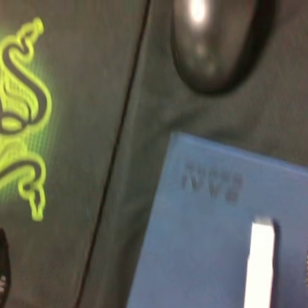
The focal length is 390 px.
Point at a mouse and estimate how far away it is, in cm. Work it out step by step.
Location: (215, 42)
Opposite edges: (171, 46), (246, 46)
Apparent size = 246 - 171 = 75 px
Actual size ≈ 5.0 cm
Distance = focal length · actual size / apparent size = 390 · 5.0 / 75 = 26.0 cm
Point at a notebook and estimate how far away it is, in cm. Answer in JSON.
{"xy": [206, 256], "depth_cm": 27.9}
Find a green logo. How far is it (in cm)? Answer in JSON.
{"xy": [1, 115], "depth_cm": 31.9}
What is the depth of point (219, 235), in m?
0.277
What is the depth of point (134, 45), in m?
0.297
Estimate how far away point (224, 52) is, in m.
0.259
